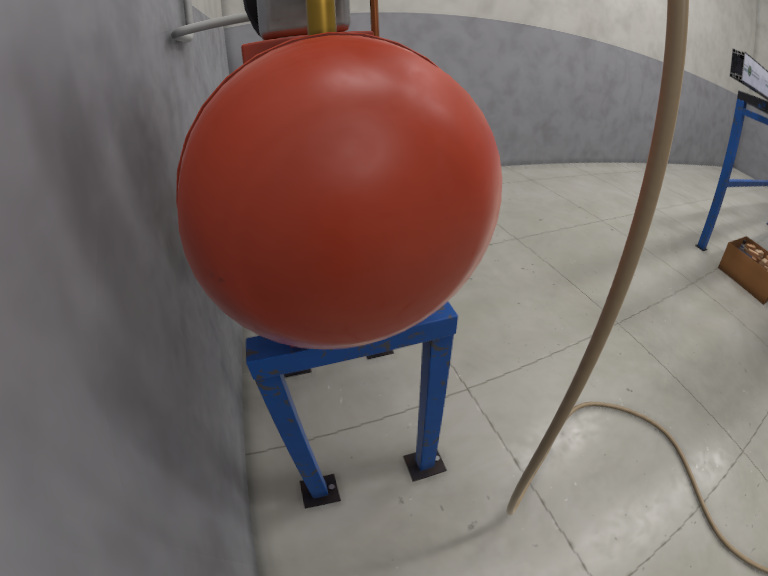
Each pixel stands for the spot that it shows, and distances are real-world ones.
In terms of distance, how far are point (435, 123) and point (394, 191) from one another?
0.156ft

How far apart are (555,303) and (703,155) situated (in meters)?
3.517

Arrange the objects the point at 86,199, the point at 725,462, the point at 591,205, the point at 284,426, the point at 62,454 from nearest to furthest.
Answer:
1. the point at 62,454
2. the point at 86,199
3. the point at 284,426
4. the point at 725,462
5. the point at 591,205

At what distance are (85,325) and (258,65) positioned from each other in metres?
0.258

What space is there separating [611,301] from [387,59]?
195 millimetres

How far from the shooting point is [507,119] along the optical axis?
1940 mm

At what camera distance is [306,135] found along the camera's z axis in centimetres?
17.5

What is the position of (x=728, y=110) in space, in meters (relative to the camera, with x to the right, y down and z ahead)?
(3.729, -1.921, 2.366)

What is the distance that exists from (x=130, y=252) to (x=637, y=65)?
309.9 centimetres

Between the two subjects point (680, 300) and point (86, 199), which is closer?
point (86, 199)

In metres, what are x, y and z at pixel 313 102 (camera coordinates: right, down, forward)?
(-0.037, -0.098, 0.174)

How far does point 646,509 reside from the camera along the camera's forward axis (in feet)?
1.646

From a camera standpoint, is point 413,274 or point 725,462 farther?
point 725,462

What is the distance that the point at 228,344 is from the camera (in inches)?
31.06

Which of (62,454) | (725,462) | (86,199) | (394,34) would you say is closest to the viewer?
(62,454)

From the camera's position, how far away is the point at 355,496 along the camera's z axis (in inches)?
23.90

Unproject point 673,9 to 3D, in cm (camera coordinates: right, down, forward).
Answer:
(13.1, -12.6, 9.3)

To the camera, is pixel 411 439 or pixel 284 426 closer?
pixel 284 426

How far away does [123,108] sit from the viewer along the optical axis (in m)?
0.353

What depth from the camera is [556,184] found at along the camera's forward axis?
1871mm

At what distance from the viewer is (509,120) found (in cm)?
194.6

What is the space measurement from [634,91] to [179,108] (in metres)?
2.908

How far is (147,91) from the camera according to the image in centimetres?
43.6
